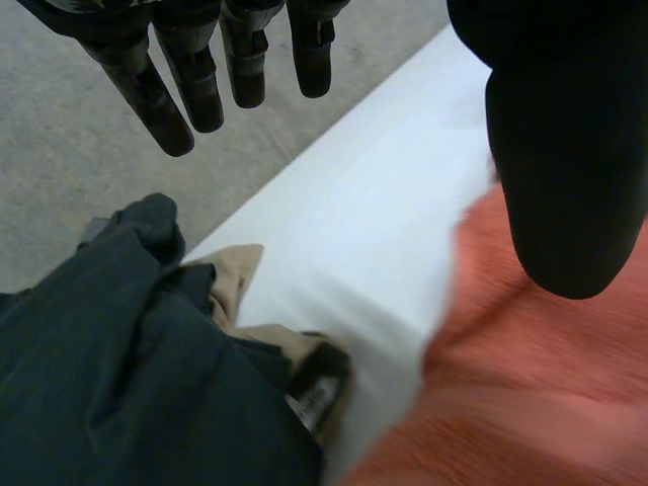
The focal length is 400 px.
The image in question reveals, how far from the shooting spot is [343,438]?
0.823ft

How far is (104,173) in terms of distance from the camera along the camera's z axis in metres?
0.56

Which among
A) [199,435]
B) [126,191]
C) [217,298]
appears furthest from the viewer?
[126,191]

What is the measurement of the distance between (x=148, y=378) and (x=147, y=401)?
1.3 centimetres

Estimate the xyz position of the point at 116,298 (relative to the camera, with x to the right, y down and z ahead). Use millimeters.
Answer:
(-127, 32, 242)

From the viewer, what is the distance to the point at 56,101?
20.29 inches

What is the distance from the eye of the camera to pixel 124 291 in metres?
0.25

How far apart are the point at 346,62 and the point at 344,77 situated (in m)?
0.03

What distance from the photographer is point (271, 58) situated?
2.073 feet

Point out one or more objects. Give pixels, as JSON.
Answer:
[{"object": "towel", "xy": [527, 406]}]

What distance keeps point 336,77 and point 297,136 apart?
0.411ft

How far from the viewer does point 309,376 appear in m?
0.27

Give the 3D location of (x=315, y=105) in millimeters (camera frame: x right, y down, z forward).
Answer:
(-17, -245, 690)

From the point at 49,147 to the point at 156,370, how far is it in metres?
0.47

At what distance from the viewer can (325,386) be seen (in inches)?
10.36

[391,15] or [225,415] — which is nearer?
[225,415]

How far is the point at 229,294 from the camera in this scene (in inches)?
16.40
